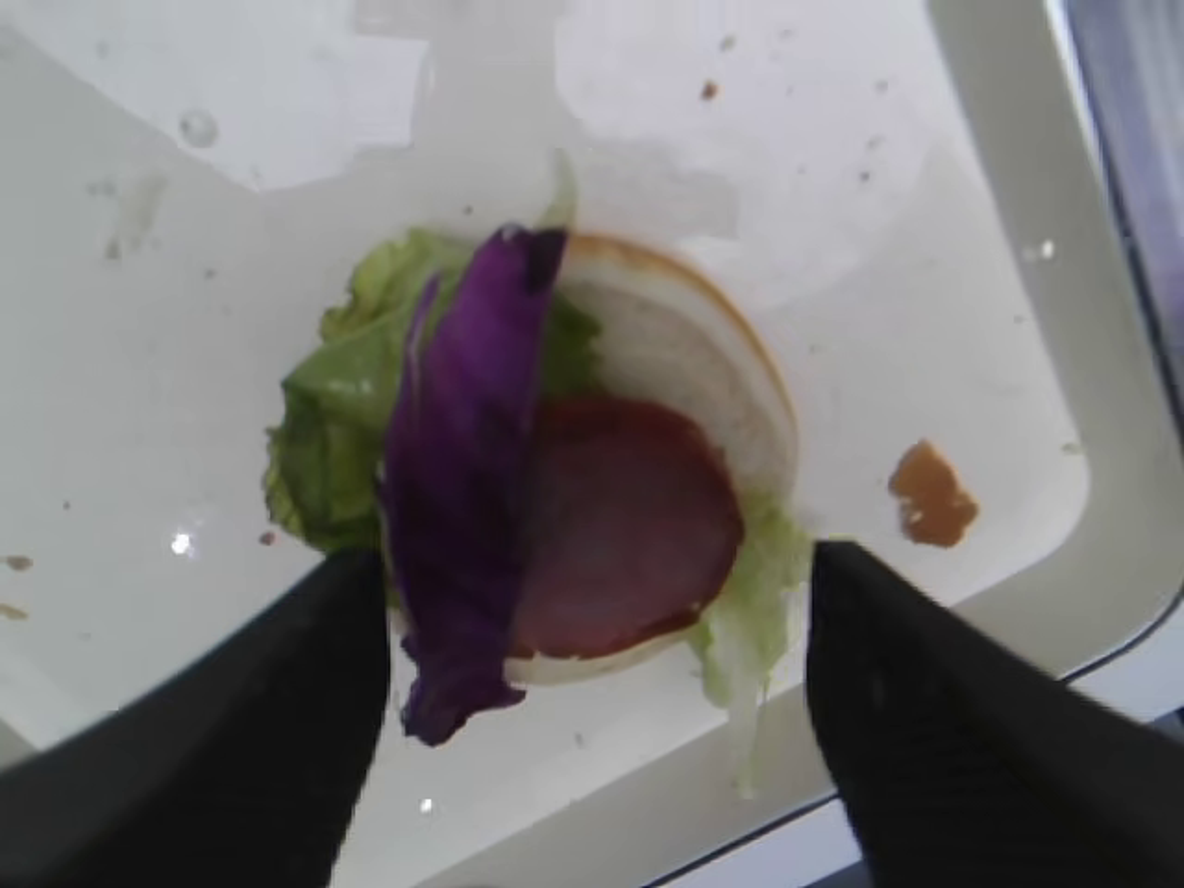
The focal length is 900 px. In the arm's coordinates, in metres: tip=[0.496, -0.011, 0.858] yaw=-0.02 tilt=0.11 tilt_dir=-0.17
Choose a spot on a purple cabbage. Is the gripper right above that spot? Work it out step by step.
Purple cabbage: at (465, 472)
Going straight down, the gripper lands at: (579, 503)
Error right in the picture ≈ -0.017 m
Error up in the picture ≈ 0.010 m
Picture right, in the arm's axes = (cos(yaw), sin(yaw)) = (cos(-0.02), sin(-0.02)) = (1.000, -0.020)
Picture up, in the arm's axes = (-sin(yaw), cos(yaw)) = (0.020, 1.000)
Move = error right × picture right + error up × picture up = -0.017 × (1.000, -0.020) + 0.010 × (0.020, 1.000) = (-0.017, 0.010) m
Target = tip + move = (0.496, -0.011) + (-0.017, 0.010) = (0.479, -0.001) m
Distance to move = √((-0.017)² + 0.010²) = 0.01972 m
Lined up (within 0.02 m)? 0.01972 < 0.02, so yes
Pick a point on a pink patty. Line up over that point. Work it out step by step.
Pink patty: at (620, 530)
Going straight down, the gripper lands at: (579, 503)
Error right in the picture ≈ 0.007 m
Error up in the picture ≈ -0.007 m
Picture right, in the arm's axes = (cos(yaw), sin(yaw)) = (cos(-0.02), sin(-0.02)) = (1.000, -0.020)
Picture up, in the arm's axes = (-sin(yaw), cos(yaw)) = (0.020, 1.000)
Move = error right × picture right + error up × picture up = 0.007 × (1.000, -0.020) + (-0.007) × (0.020, 1.000) = (0.007, -0.007) m
Target = tip + move = (0.496, -0.011) + (0.007, -0.007) = (0.503, -0.018) m
Distance to move = √(0.007² + (-0.007)²) = 0.010 m
Lined up already (within 0.02 m)? 0.010 < 0.02, so yes
